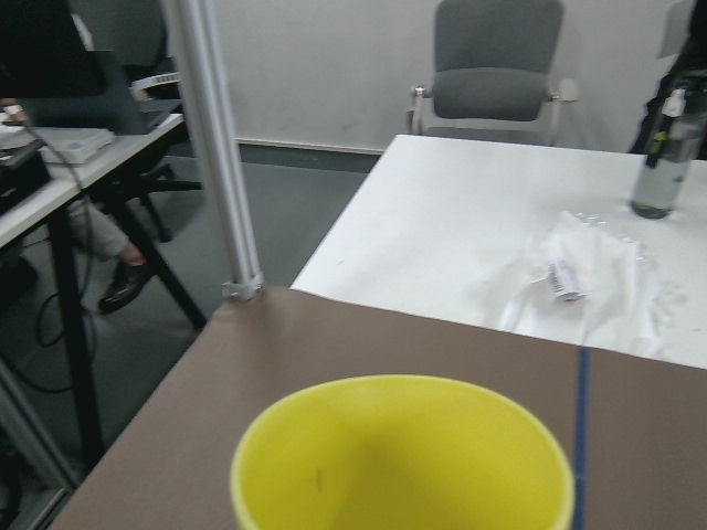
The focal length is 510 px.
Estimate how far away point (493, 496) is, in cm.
15.0
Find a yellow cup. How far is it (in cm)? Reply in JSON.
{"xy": [377, 452], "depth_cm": 17.5}
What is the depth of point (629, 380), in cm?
49.6
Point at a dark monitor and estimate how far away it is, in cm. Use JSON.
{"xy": [45, 60], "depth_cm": 112.2}
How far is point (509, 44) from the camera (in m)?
1.829
